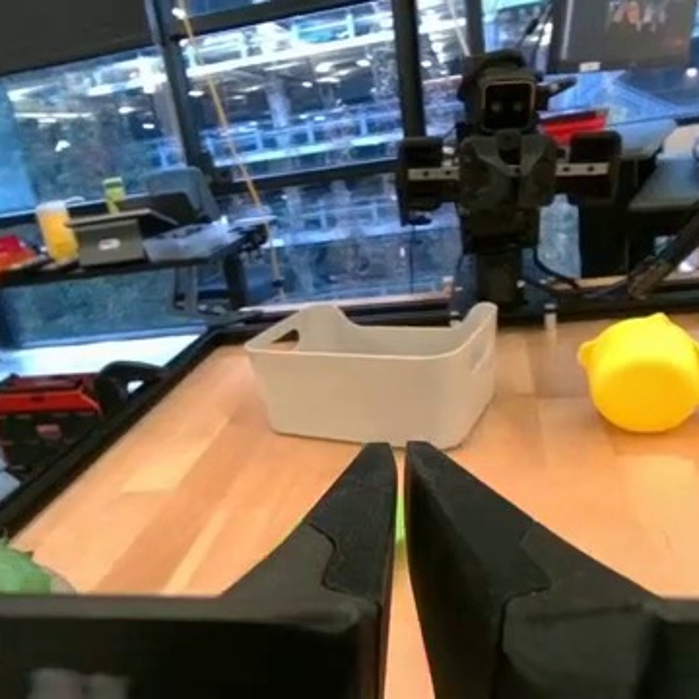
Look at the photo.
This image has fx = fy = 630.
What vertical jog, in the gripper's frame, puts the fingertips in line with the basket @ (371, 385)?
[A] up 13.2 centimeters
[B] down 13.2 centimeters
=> B
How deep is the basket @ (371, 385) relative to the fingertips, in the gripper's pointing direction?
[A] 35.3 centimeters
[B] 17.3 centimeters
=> A
